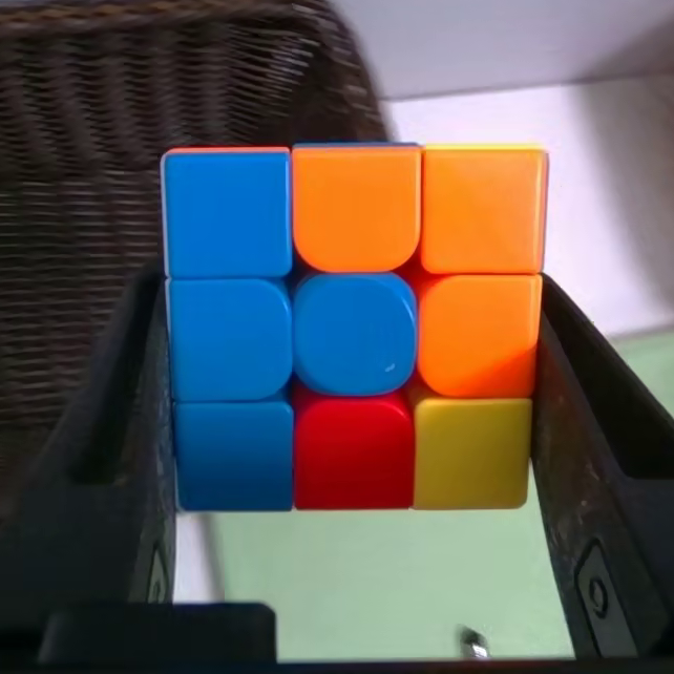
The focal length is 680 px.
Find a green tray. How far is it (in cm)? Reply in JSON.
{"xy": [373, 581], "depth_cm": 32.7}
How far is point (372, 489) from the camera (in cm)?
11.5
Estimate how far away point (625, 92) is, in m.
0.438
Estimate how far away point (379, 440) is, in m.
0.112
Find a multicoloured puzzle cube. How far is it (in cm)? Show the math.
Position in the image: (355, 250)
Edges: (169, 327), (537, 325)
Size in the image = √((537 - 169)² + (327 - 325)²) = 368 px
Physical size ≈ 6.0 cm
Depth = focal length × physical size / size in the image = 680 × 6.0 / 368 = 11.1 cm
